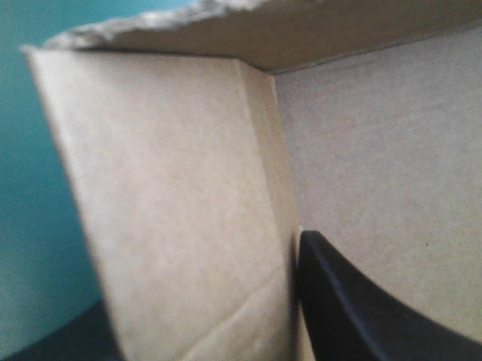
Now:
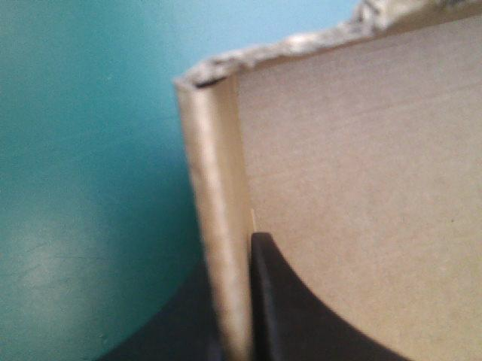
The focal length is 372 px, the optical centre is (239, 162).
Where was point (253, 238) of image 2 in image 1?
on the gripper
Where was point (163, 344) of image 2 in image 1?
on the gripper
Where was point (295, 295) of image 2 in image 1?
on the gripper
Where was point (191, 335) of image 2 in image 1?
on the gripper
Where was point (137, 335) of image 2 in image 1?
on the gripper
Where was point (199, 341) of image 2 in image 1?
on the gripper
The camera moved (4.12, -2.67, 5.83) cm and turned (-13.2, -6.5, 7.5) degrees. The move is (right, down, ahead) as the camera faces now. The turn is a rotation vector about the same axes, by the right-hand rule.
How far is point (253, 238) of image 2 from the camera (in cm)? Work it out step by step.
Match in image 1: it moves with the camera, so can't triangulate
Depth by eye: about 11.1 cm
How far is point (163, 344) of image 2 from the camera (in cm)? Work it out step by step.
Match in image 1: it moves with the camera, so can't triangulate
Depth by eye: about 6.3 cm
